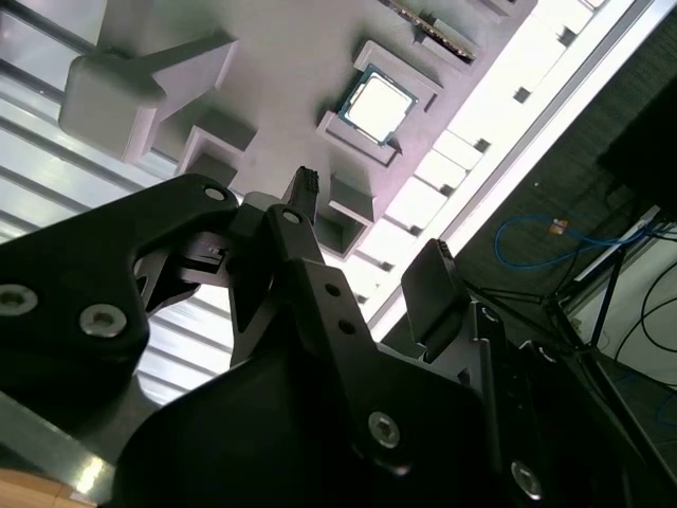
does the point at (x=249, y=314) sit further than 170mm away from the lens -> no
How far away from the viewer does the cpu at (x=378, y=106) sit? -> about 260mm
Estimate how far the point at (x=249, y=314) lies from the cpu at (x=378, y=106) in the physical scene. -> about 194mm
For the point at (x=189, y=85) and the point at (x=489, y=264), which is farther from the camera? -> the point at (x=489, y=264)
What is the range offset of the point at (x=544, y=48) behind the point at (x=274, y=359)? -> about 182mm
